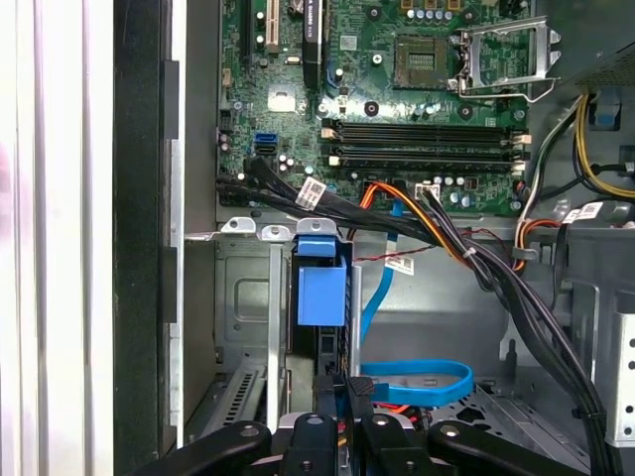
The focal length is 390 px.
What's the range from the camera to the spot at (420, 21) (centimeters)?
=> 30.9 centimeters
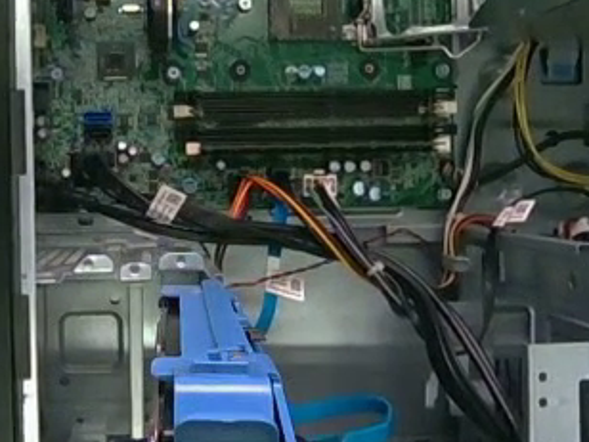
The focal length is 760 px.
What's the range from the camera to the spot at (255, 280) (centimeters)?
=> 40.0 centimeters
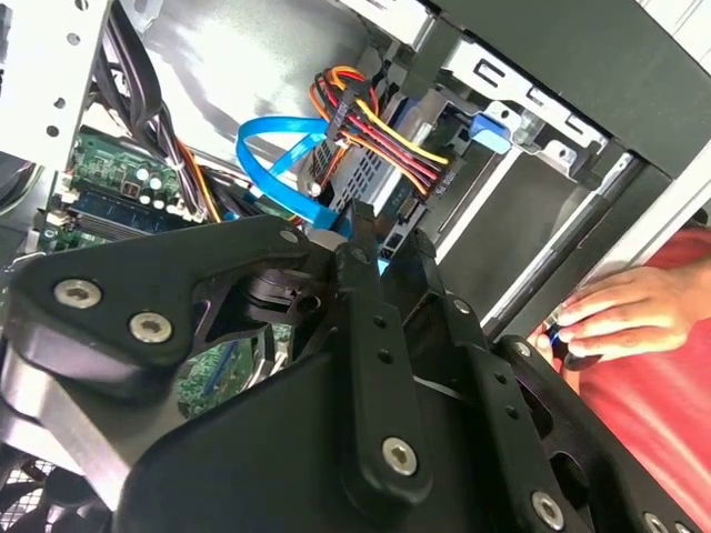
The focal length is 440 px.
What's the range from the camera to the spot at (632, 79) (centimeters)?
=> 16.1 centimeters
